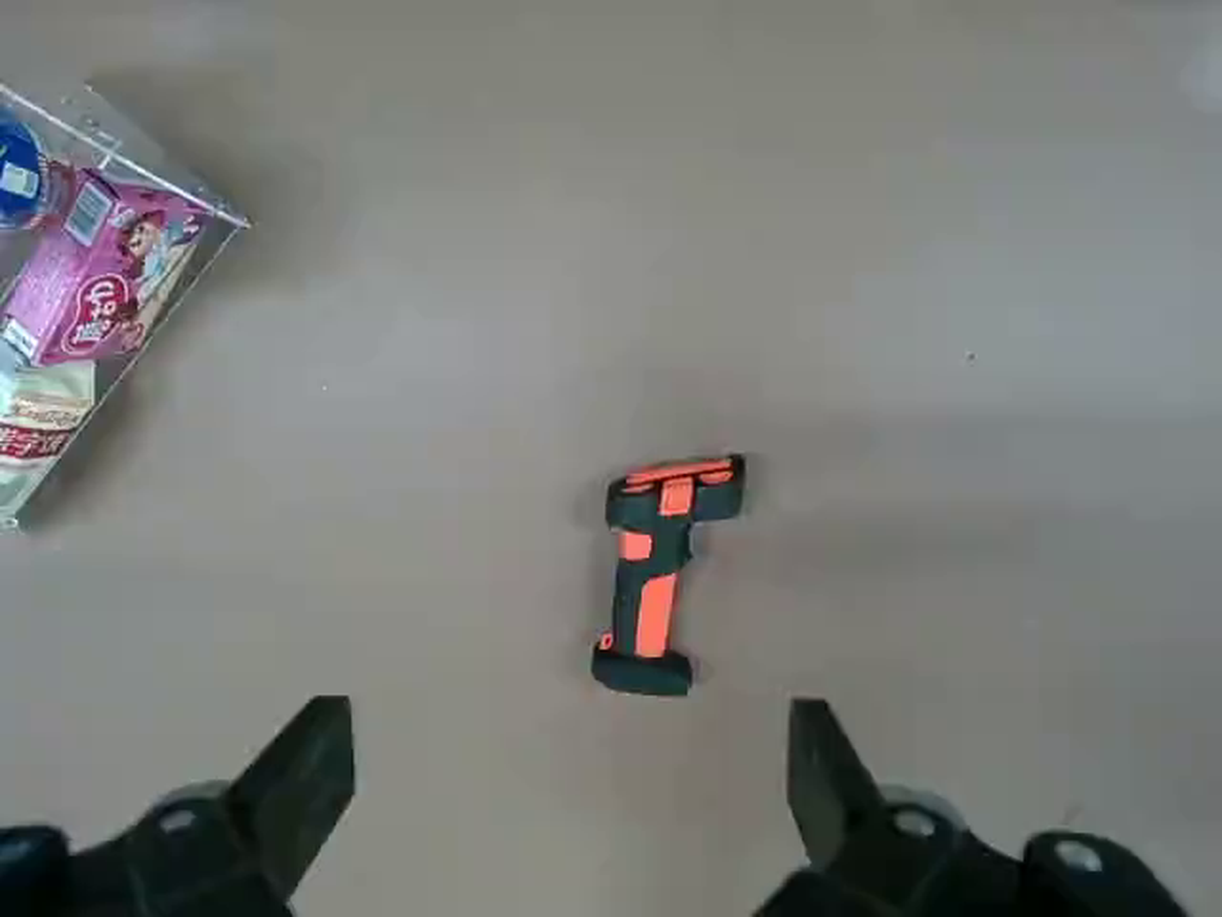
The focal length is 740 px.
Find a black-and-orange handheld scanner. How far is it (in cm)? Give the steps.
Pixel: (655, 505)
Edge pixels: (657, 693), (678, 463)
Apparent span = √((678 − 657)² + (693 − 463)²) = 231 px
True span ≈ 18.1 cm
Depth = focal length × true span / apparent span = 740 × 18.1 / 231 = 58.0 cm
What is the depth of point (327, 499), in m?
0.593
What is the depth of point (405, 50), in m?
0.559
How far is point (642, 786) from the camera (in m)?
0.613
